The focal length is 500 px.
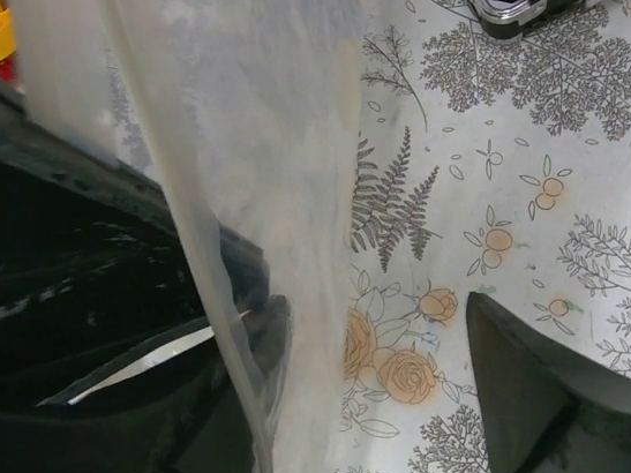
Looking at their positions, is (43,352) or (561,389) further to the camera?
(43,352)

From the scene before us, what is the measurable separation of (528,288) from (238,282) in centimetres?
16.4

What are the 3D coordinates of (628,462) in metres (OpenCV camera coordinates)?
(0.032, 0.024, 0.047)

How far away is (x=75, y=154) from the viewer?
93mm

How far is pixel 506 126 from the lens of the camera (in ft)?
0.803

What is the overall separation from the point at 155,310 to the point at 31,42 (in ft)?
0.182

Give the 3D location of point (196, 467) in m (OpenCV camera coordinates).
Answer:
(-0.018, 0.035, 0.077)

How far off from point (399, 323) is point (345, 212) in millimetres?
67

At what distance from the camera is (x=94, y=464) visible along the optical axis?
54 millimetres

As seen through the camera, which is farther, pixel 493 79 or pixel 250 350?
pixel 493 79

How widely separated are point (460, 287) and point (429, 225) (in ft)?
0.118

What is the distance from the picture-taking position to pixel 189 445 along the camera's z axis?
7.4cm

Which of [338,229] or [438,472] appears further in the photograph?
[338,229]

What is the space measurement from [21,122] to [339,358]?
206 mm

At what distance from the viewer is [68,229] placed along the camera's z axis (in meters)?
0.095

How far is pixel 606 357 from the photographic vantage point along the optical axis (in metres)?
0.213

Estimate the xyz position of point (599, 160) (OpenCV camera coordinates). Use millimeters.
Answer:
(137, -37, 225)

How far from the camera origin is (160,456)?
65mm

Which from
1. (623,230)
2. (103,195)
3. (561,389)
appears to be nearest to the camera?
(561,389)

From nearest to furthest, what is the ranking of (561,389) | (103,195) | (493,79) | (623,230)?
(561,389) < (103,195) < (623,230) < (493,79)

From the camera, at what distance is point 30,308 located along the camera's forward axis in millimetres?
97

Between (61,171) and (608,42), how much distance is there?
0.820 feet

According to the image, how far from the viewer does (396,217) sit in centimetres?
26.1
